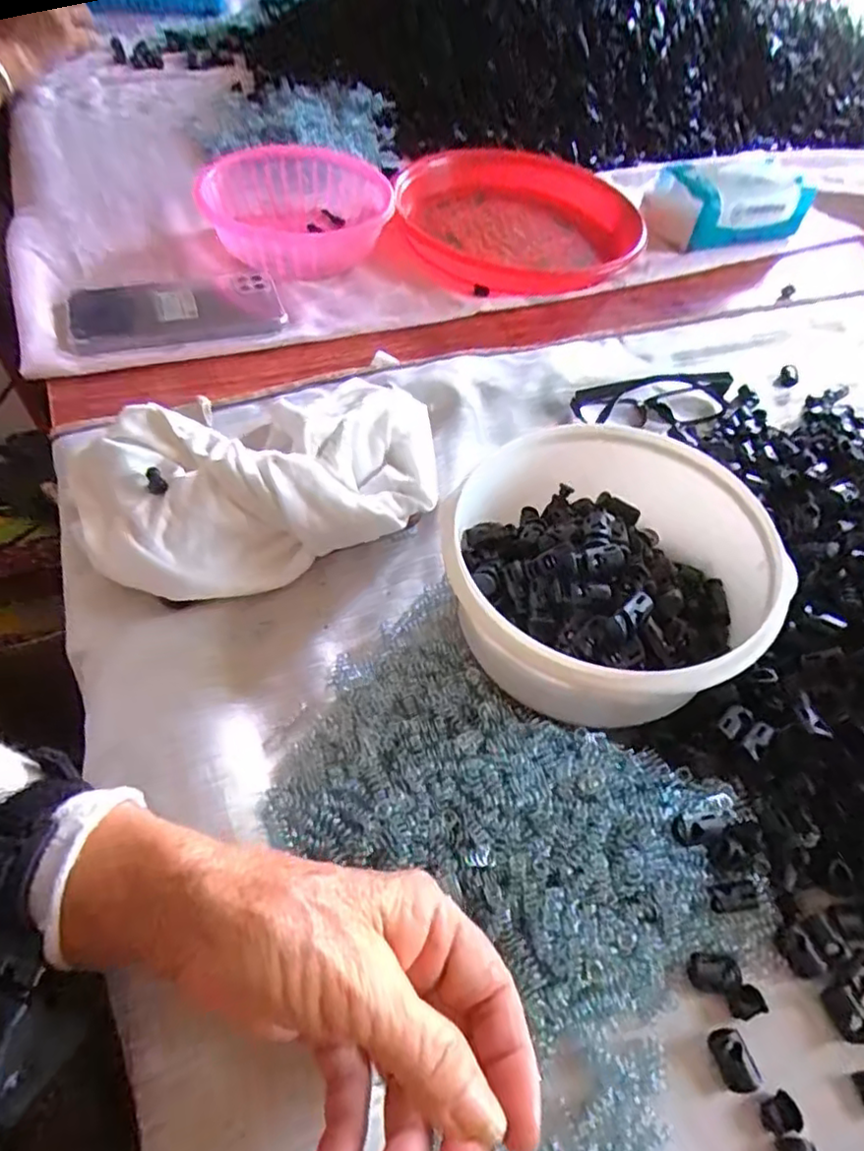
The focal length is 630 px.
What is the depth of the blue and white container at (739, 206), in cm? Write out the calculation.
Endpoints: (641, 212), (816, 191)
True span ≈ 19.3 cm
Span in pixels = √((816 - 641)² + (212 - 191)²) = 176 px
Depth = focal length × true span / span in pixels = 630 × 19.3 / 176 = 69.1 cm
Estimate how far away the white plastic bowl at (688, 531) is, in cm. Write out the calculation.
Endpoints: (446, 576), (798, 578)
True span ≈ 19.1 cm
Span in pixels = √((798 - 446)² + (578 - 576)²) = 352 px
Depth = focal length × true span / span in pixels = 630 × 19.1 / 352 = 34.2 cm
